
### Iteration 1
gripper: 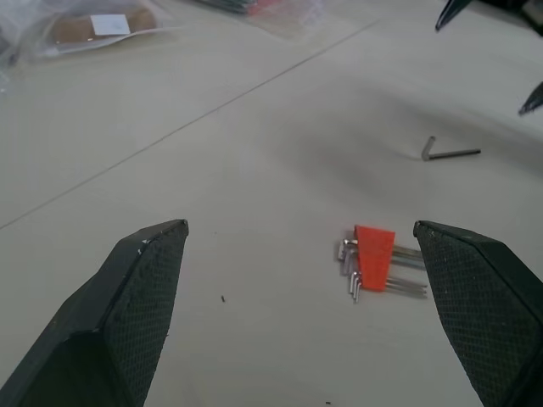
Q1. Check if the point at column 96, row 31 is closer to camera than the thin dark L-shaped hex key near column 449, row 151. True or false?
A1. False

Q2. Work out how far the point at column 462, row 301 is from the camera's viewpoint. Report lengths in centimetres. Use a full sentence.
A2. The estimated depth of the point at column 462, row 301 from the camera is 7.8 cm.

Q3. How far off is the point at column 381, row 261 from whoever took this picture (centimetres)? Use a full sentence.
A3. The distance from the camera to the point at column 381, row 261 is 22.7 cm.

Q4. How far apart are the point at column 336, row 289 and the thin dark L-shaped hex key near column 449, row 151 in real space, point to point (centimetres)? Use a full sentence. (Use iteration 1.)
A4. The 3D distance between the point at column 336, row 289 and the thin dark L-shaped hex key near column 449, row 151 comes to 19.7 cm.


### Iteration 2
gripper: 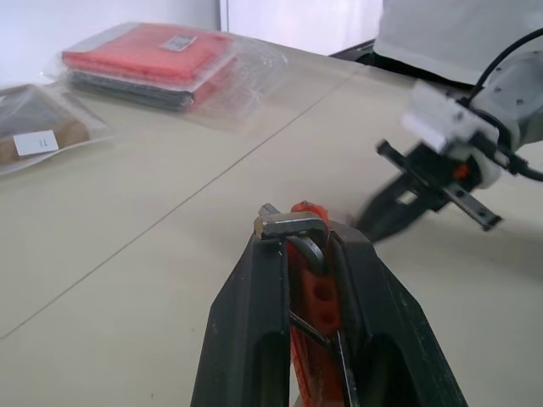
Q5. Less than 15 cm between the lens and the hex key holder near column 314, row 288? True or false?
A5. True

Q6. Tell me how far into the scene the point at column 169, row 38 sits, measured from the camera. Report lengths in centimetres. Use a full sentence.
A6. The range from the camera to the point at column 169, row 38 is 54.9 cm.

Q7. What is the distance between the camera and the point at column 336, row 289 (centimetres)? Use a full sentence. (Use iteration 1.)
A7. The depth of the point at column 336, row 289 is 21.6 cm.

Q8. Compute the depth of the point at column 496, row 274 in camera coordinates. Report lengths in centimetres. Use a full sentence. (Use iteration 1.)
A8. Along the camera's viewing axis, the point at column 496, row 274 is 6.7 cm out.

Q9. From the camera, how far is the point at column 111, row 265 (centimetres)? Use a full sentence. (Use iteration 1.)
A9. Judging by eye, the point at column 111, row 265 is 6.8 cm from the camera.

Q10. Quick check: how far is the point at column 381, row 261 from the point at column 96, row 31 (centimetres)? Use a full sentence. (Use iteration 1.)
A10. Measured point to point, the point at column 381, row 261 and the point at column 96, row 31 are 40.9 cm apart.

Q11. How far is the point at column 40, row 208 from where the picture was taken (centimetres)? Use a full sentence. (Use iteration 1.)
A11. Judging by eye, the point at column 40, row 208 is 23.9 cm from the camera.

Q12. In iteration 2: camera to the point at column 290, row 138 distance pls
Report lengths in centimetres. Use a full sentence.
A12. The distance from the camera to the point at column 290, row 138 is 46.3 cm.

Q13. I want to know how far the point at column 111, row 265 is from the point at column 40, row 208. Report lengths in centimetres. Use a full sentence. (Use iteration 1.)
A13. The vector from the point at column 111, row 265 to the point at column 40, row 208 has a length of 21.6 cm.

